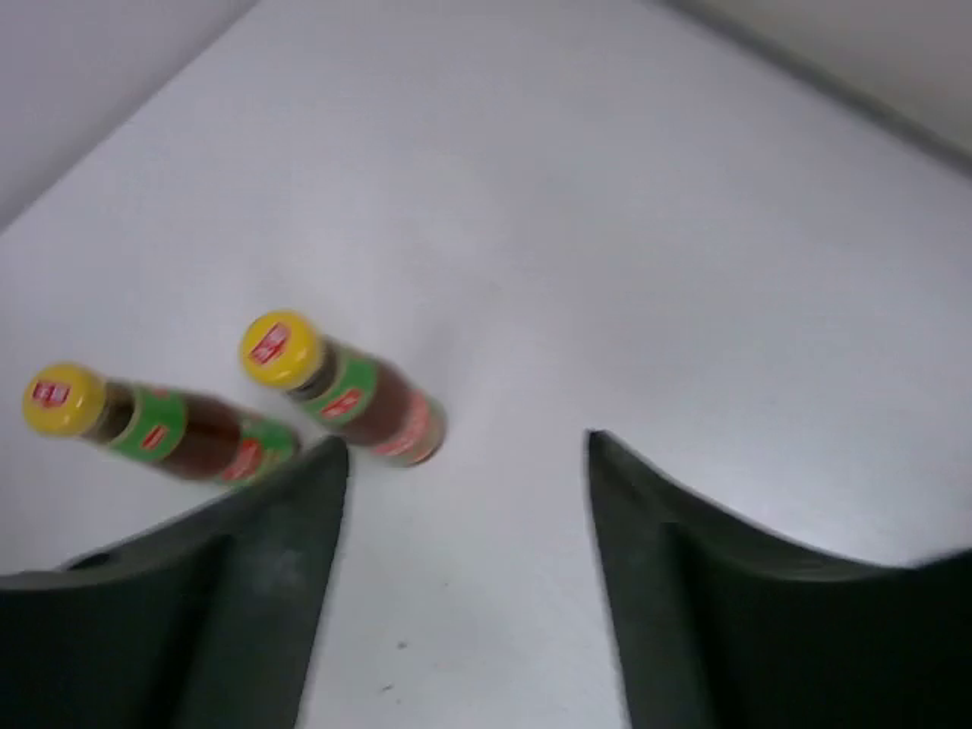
<question>distance gripper fingertips→the yellow cap at [66, 394]? Roughly is fine.</question>
<answer>~208 millimeters.</answer>
<question>I want to know the distance between the gripper fingertips and the yellow-capped sauce bottle at [342, 386]. Roughly is fine.</question>
<answer>~139 millimeters.</answer>
